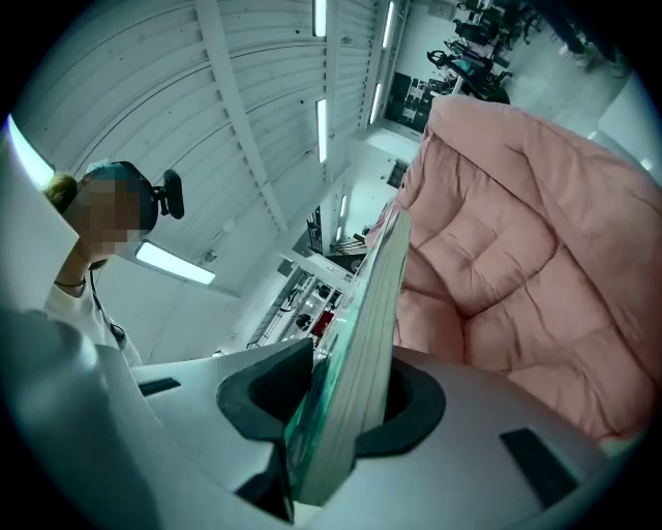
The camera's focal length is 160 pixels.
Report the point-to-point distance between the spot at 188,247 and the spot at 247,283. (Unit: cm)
143cm
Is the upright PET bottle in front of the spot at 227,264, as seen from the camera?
I'd need a view that shows the upright PET bottle, and this one doesn't.
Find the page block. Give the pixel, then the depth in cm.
357,372, 6cm
